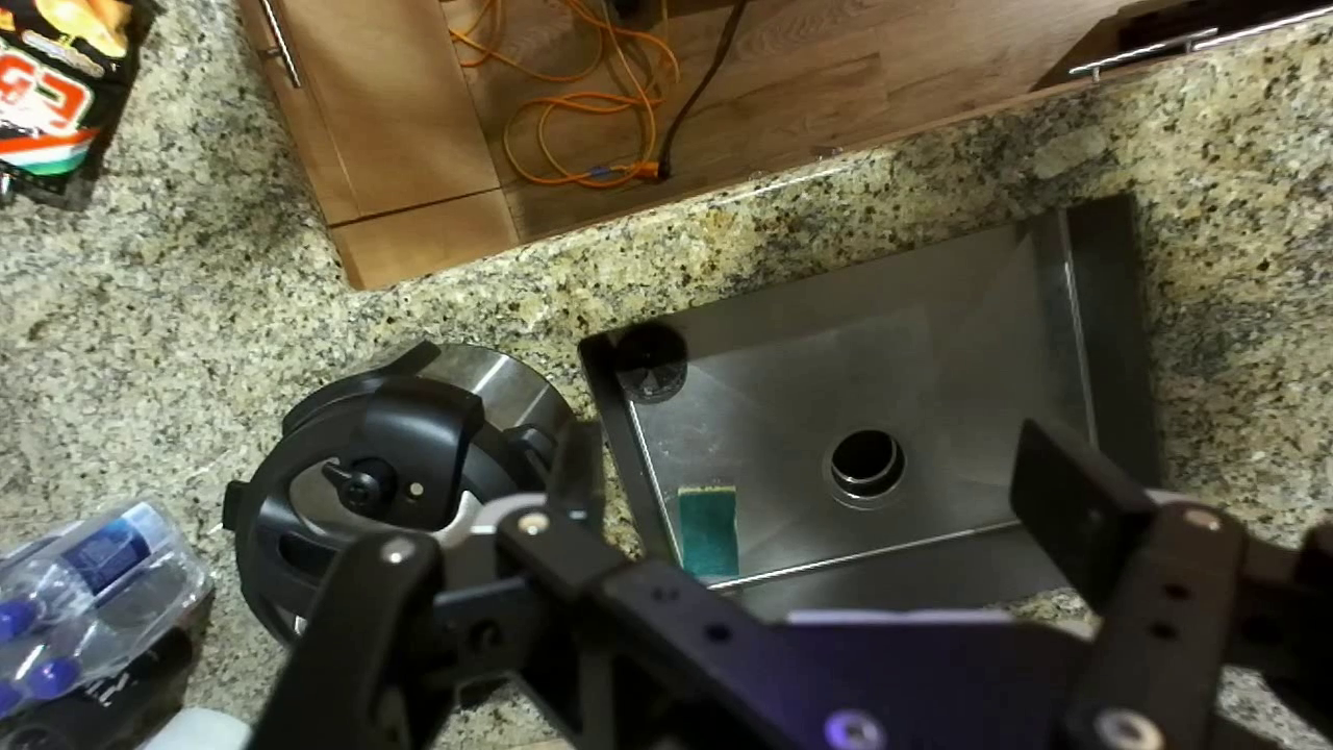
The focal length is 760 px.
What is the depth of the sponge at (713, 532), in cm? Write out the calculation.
True size ≈ 6.9 cm
Edges: (679, 534), (735, 532)
Size in the image = √((735 − 679)² + (534 − 532)²) = 56 px
Depth = focal length × true size / size in the image = 760 × 6.9 / 56 = 93.6 cm
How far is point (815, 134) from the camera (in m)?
1.434
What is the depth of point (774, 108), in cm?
142.4
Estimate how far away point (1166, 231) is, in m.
0.663
